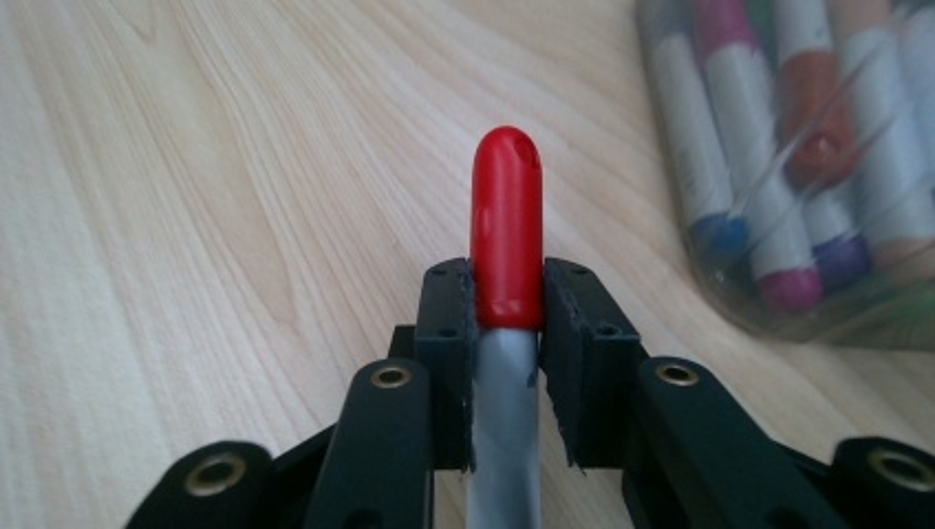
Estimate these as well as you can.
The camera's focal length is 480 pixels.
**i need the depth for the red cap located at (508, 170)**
106 mm

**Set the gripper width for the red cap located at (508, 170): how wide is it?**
15 mm

